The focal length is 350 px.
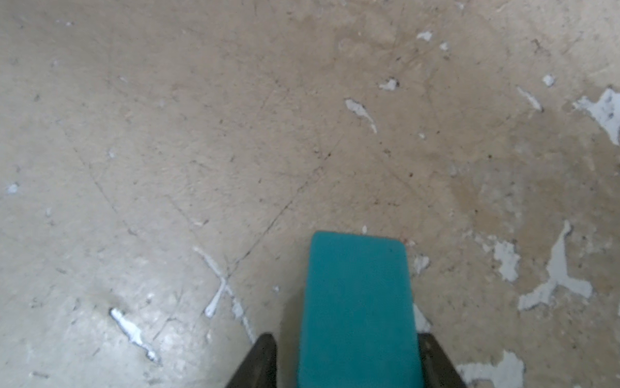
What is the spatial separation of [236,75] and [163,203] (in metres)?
0.04

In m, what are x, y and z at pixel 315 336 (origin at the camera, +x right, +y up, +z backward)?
(0.002, -0.032, -0.089)

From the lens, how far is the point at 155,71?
0.344ft

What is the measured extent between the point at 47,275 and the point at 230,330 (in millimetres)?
52

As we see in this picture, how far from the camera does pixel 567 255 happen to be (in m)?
0.11

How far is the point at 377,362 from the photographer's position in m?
0.09

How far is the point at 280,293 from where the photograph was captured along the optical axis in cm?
10.9

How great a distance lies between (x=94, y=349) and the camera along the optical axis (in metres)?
0.11

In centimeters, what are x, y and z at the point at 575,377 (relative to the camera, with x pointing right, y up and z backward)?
(8.9, -5.7, -11.5)

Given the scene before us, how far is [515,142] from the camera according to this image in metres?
0.11

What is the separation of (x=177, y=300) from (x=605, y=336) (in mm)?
140

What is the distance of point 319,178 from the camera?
4.26 inches

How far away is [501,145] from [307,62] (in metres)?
0.07

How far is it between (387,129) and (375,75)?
0.02 metres

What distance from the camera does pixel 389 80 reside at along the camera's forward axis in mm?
108

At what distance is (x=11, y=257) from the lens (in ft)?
0.35

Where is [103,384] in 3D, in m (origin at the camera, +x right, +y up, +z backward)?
(-0.056, -0.048, -0.109)

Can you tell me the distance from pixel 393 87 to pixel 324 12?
0.03 metres
